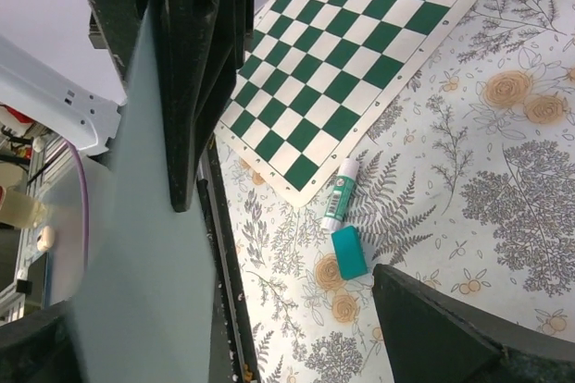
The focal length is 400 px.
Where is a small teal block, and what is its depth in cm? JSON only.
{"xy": [348, 251], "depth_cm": 39.8}
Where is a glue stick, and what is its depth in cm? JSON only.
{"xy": [348, 169], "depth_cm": 42.8}
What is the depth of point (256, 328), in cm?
45.1
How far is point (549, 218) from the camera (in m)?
0.314
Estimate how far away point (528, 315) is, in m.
0.302
